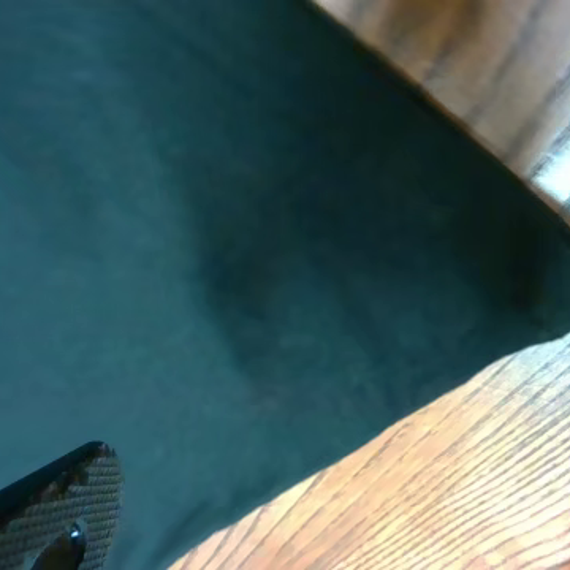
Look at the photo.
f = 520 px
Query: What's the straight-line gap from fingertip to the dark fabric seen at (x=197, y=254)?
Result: 6.6 cm
